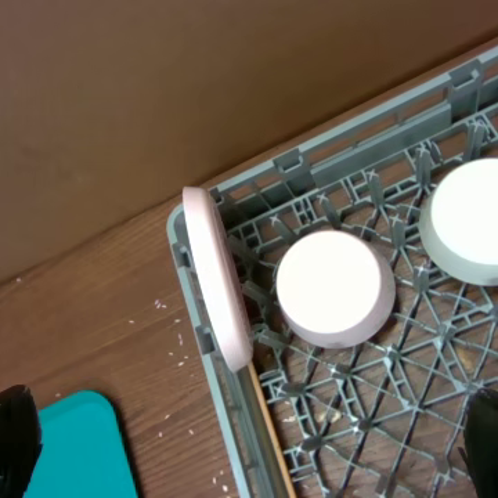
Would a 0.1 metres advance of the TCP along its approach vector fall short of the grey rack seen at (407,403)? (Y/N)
Y.

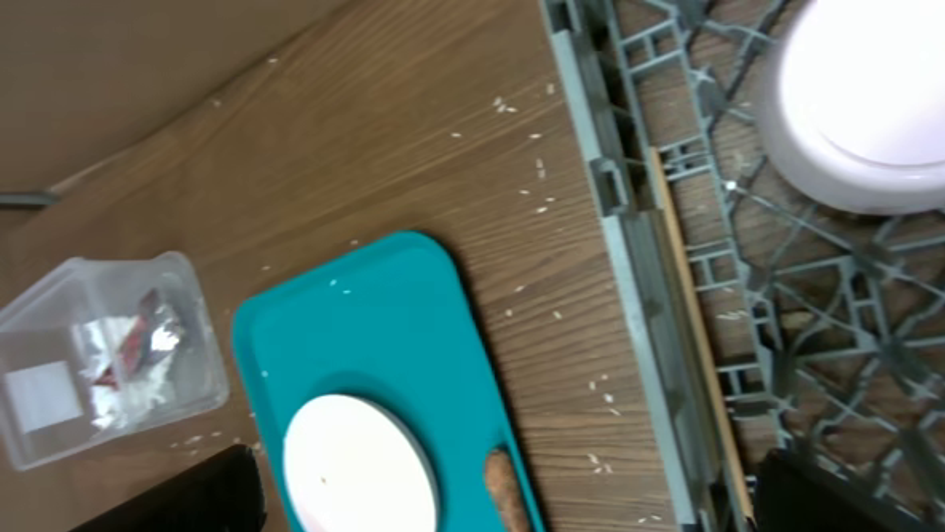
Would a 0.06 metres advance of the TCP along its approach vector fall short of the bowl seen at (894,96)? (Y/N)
Y.

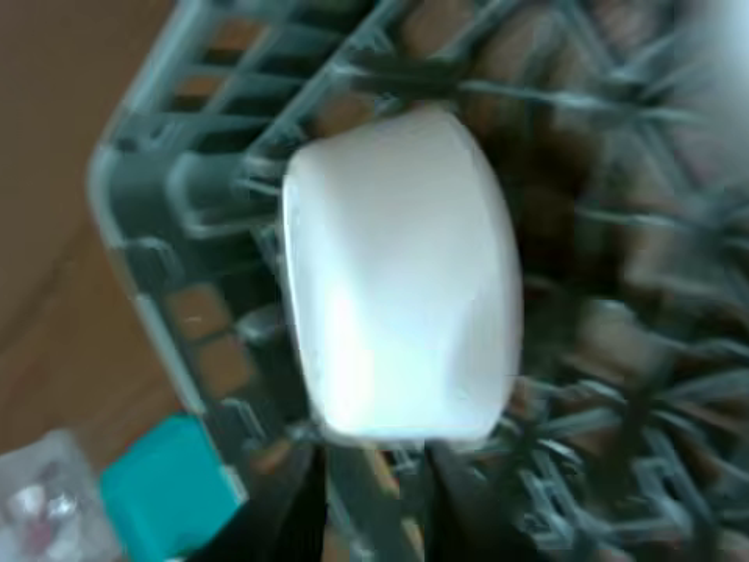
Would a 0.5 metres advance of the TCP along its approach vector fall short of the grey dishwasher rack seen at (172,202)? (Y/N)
N.

